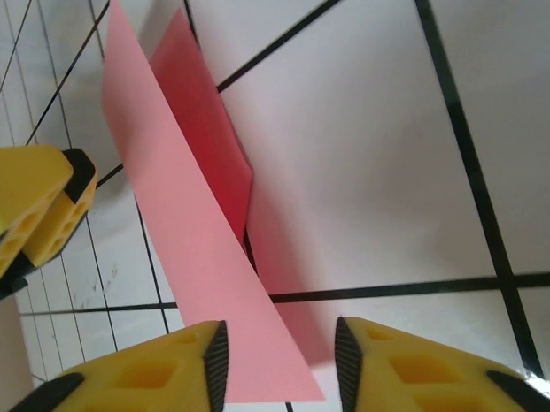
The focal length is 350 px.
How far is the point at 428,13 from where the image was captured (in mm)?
99

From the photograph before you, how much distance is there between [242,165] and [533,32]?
11.0cm

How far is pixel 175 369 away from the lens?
0.07 meters

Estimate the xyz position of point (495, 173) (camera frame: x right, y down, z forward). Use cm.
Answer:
(5.9, -0.9, 9.3)

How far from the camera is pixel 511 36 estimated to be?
0.09 m

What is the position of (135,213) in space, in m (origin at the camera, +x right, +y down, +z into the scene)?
(-0.096, 0.005, 0.238)

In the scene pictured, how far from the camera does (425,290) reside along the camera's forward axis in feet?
0.36

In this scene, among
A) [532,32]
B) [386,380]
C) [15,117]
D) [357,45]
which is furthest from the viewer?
[15,117]

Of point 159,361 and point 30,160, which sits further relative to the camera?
point 30,160

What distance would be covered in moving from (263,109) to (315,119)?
27 mm

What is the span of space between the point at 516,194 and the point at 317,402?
0.369 feet

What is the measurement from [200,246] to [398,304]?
3.86 inches

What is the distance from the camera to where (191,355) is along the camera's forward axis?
0.229 ft

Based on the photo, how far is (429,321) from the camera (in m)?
0.11

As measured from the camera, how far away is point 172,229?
19.1 centimetres

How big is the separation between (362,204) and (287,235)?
0.125 feet

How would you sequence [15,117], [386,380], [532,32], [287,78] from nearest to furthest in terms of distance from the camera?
[386,380] → [532,32] → [287,78] → [15,117]

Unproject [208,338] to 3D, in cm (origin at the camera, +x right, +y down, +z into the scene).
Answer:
(-1.5, 3.0, 7.9)

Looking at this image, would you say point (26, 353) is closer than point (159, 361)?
No

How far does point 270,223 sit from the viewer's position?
0.498ft

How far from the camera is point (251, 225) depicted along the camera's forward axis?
0.525 ft

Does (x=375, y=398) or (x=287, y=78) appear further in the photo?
(x=287, y=78)

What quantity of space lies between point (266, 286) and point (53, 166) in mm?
103
